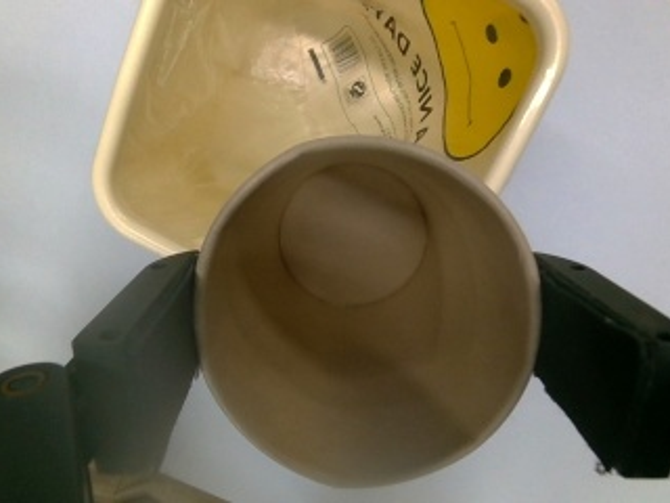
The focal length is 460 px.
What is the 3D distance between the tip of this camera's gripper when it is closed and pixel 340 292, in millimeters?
53

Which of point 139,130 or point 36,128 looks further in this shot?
point 36,128

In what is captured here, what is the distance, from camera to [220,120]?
309 mm

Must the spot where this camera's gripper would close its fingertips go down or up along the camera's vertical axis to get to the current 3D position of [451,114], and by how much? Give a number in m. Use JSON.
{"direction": "up", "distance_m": 0.078}

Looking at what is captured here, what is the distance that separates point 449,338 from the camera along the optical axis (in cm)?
10.6

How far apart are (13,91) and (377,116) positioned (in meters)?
0.257

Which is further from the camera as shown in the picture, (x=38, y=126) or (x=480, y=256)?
(x=38, y=126)

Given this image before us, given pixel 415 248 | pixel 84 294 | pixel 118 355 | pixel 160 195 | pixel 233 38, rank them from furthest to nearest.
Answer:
pixel 84 294, pixel 233 38, pixel 160 195, pixel 415 248, pixel 118 355

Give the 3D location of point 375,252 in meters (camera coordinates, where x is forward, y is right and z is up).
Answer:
(0.162, 0.014, 0.000)

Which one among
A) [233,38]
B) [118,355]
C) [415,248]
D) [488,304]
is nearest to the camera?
[118,355]

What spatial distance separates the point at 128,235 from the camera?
0.196 meters

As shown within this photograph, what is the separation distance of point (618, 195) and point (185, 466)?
40.2cm

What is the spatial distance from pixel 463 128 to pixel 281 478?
32.2 centimetres

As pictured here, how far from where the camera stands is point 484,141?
0.648 feet

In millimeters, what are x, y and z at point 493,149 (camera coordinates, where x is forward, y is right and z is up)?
(187, 64, 41)

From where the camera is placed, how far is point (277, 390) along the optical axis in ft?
0.311

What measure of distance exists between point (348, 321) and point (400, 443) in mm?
65

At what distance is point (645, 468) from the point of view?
0.229 feet

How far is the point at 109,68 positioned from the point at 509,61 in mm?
261

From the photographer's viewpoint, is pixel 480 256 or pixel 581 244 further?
pixel 581 244

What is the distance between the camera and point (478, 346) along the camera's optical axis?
3.72 inches

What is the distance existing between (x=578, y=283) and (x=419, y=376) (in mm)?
39

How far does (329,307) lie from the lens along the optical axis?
6.36 inches

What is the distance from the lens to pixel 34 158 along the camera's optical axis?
1.062 ft

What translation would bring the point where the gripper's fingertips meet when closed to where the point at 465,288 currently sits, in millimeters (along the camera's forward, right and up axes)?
(-3, 26, -2)

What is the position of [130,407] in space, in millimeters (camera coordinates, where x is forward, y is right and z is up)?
(63, -29, -22)

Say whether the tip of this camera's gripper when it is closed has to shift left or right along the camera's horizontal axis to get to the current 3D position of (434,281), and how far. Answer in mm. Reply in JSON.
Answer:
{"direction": "right", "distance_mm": 25}
